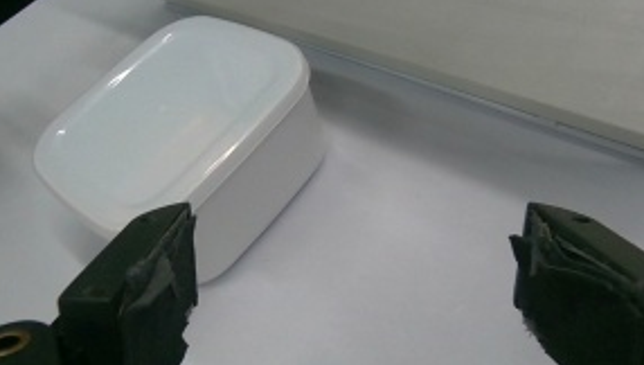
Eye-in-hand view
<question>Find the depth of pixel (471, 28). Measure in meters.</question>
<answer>0.286 meters</answer>
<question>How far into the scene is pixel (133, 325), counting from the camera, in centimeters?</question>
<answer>7.0 centimeters</answer>
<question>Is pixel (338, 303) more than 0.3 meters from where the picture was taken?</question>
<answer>no</answer>
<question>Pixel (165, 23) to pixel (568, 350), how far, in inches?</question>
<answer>16.0 inches</answer>
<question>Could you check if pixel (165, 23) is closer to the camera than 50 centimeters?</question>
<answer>yes</answer>
